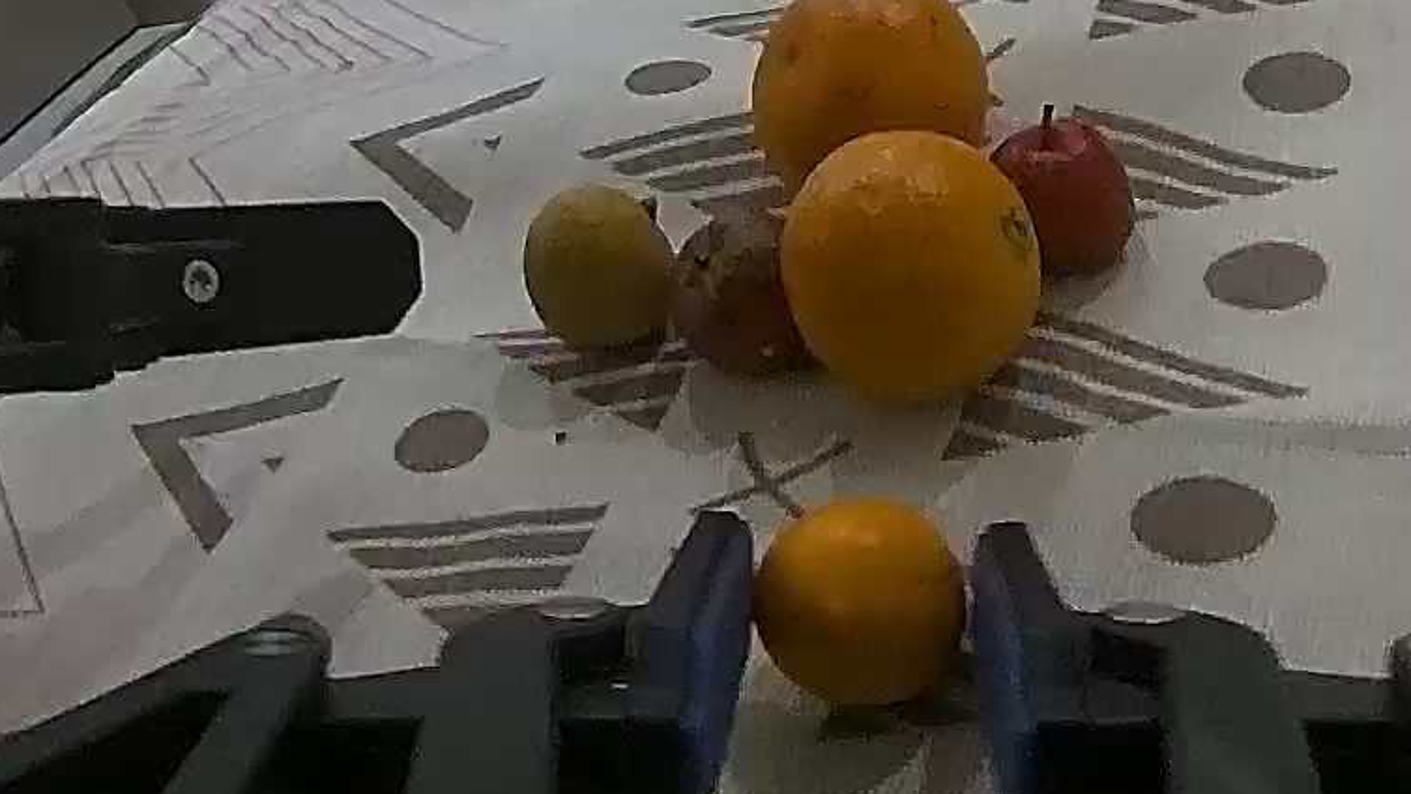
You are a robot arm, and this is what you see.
Query: If you nudge a selection box from the small orange fruit at pixel (906,249) to the yellow-green fruit at pixel (596,240) on this image using arrow keys, do you press left or right?
Result: left
Query: If a tool sweeps the yellow-green fruit at pixel (596,240) leftward in the camera image, does the yellow-green fruit at pixel (596,240) get closer to the small orange fruit at pixel (906,249)?
Result: no
